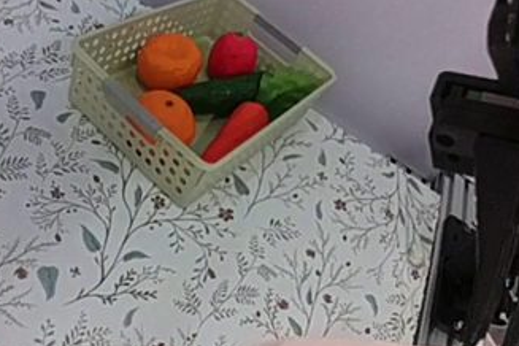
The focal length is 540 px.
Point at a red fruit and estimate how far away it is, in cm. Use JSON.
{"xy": [235, 51], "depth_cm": 69.4}
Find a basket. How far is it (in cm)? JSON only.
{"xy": [105, 86], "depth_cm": 52.2}
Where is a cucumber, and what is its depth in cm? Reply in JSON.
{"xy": [215, 96], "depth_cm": 65.0}
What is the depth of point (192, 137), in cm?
57.5
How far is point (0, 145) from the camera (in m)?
0.514
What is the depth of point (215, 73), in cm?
71.0
